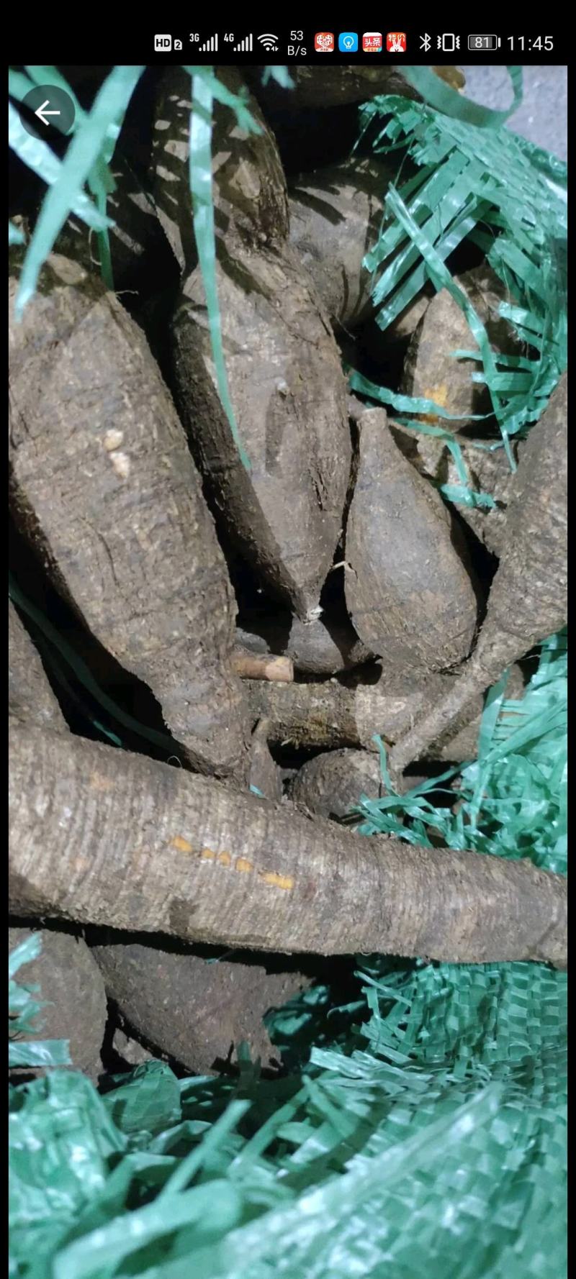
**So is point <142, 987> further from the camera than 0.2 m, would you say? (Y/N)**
Y

